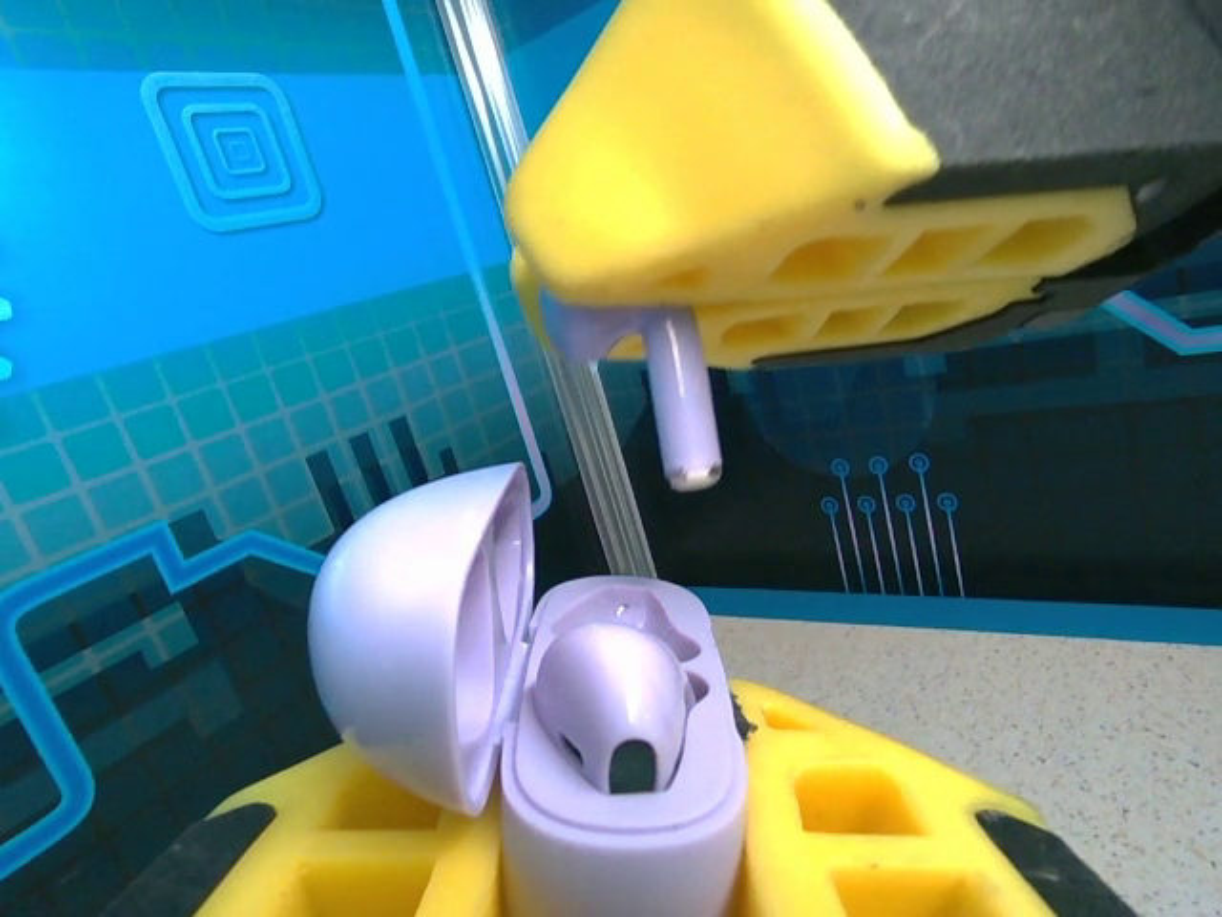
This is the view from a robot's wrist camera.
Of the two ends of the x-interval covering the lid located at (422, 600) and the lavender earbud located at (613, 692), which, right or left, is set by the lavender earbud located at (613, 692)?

right

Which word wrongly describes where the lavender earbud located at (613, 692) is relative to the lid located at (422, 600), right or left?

left

